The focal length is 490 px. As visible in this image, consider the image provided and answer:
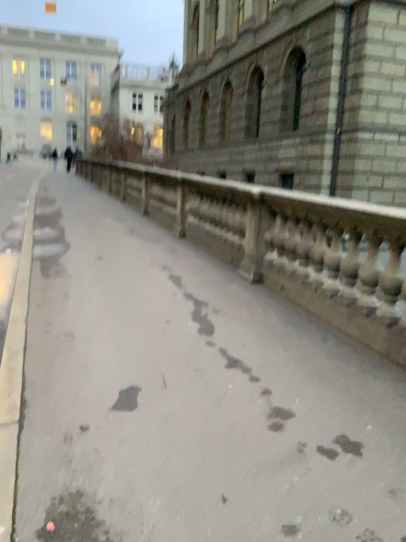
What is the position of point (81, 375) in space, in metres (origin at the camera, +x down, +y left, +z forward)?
(0.71, 0.82, 3.27)

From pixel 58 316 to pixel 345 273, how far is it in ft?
8.18

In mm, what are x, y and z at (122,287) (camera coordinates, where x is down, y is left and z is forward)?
(162, 808, 4872)

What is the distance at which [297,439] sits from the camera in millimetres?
2605

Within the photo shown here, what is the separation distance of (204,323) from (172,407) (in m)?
1.32

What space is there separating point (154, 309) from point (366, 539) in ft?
9.19

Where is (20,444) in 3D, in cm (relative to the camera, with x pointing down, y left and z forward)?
(91, 96, 255)

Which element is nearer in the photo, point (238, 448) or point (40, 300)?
point (238, 448)

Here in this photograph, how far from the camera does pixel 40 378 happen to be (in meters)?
3.23

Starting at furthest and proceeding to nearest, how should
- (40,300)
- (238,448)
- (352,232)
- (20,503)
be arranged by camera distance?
(40,300)
(352,232)
(238,448)
(20,503)

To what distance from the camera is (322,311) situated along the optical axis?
14.2ft

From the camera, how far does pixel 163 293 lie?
4755 mm

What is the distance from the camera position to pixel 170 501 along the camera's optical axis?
84.5 inches

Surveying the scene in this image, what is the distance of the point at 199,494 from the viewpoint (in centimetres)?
220

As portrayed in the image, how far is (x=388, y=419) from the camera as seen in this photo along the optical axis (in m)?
2.81

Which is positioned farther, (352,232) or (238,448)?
(352,232)

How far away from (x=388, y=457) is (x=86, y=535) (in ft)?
4.93

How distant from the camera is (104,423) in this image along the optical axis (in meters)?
2.72

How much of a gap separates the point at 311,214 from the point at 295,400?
89.8 inches

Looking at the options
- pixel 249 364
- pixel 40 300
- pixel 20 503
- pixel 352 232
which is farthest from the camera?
pixel 40 300

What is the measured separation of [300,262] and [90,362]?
7.68 feet

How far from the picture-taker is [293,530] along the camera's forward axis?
1937mm

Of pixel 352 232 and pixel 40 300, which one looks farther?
pixel 40 300
